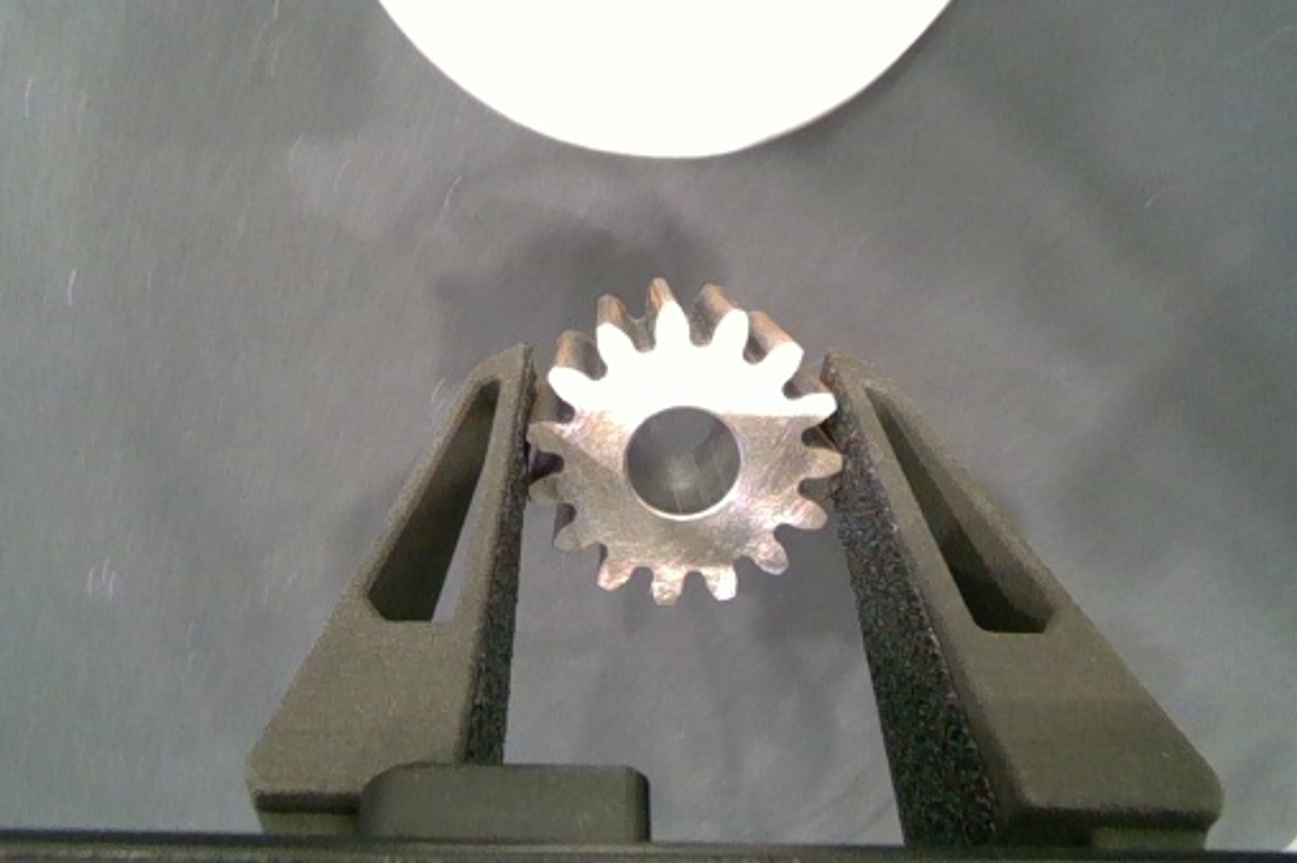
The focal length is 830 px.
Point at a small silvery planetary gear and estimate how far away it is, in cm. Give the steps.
Position in the image: (711, 494)
Endpoints: (585, 547), (784, 334)
Size in pixels = sqrt((784 - 585)^2 + (547 - 334)^2) = 291 px
Real size: about 3.7 cm
Distance from the camera = focal length * real size / size in pixels = 830 * 3.7 / 291 = 10.6 cm
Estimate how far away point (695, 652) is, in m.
0.195
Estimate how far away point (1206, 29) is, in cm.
18.5
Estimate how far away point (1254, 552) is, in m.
0.205
